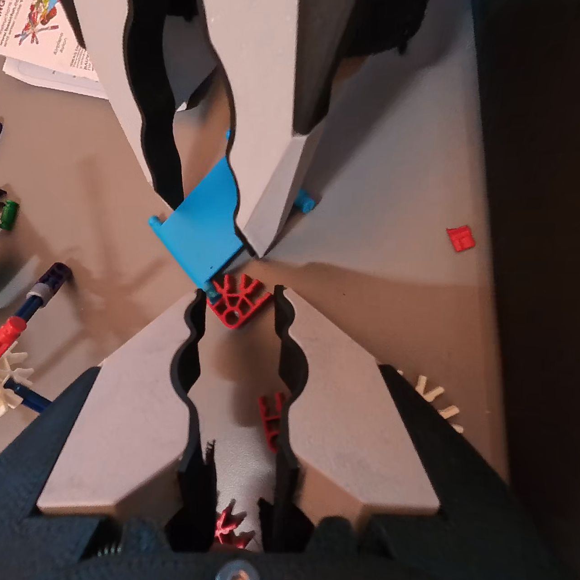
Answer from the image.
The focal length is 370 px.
Of the two, point (29,208) and point (138,51), which one is farther back? -> Point (29,208).
Give the depth of point (572,40) relative to the camera. No need to be exact. -> About 5 inches.
At what distance from the camera does point (317,171) appear? No need to be exact. -> About 6 inches.
Determine whether point (317,334) or point (110,428) is closer to the camera. -> Point (110,428).
Tell me the distance between the camera and point (212,377). No need to be exact. -> About 6 inches.
Roughly how far is point (317,334) from point (212,377) in the actual scene? No need to be exact. -> About 3 inches.
Could you work out the distance between point (110,428) and point (29,208)? No need to be exact. -> About 8 inches.
